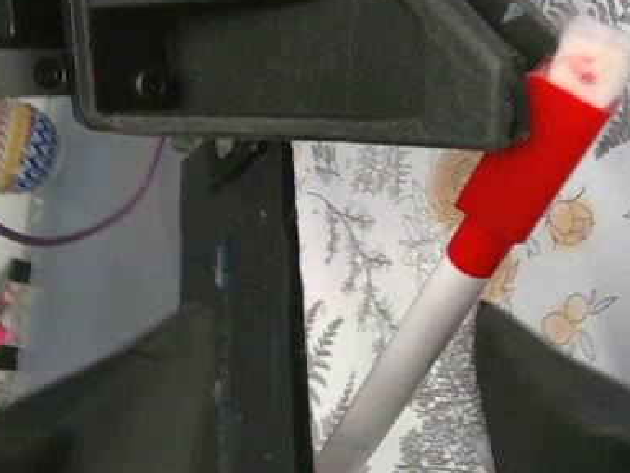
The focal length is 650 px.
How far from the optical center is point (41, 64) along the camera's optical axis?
0.419 ft

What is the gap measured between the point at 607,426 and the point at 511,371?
0.115ft

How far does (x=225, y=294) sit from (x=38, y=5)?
294mm

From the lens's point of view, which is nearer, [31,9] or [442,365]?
[31,9]

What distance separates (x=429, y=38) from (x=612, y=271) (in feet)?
0.513

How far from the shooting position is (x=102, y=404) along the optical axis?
8.8cm

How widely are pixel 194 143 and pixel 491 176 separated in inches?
17.48

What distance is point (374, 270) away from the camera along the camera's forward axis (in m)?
0.307

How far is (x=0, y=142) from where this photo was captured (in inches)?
29.32

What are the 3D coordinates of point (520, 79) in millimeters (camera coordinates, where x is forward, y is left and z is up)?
(82, -27, 20)

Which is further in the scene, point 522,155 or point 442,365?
point 442,365

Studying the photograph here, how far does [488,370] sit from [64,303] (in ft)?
2.015

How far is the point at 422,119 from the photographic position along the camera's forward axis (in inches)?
3.54

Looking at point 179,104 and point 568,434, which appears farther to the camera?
point 179,104

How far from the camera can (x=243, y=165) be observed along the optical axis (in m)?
0.434

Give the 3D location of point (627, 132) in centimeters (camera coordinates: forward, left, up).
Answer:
(22.0, -11.0, 3.7)

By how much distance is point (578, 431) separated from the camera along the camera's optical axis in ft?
0.258

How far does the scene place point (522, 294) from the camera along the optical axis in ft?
0.782

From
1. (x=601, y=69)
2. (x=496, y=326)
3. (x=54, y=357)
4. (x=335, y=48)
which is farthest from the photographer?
(x=54, y=357)

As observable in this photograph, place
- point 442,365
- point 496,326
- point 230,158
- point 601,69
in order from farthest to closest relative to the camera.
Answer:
point 230,158 → point 442,365 → point 496,326 → point 601,69

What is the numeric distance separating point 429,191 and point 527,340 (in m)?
0.183

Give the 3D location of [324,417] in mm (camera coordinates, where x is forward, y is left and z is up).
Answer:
(309, -5, -87)

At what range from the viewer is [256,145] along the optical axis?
42.1 cm
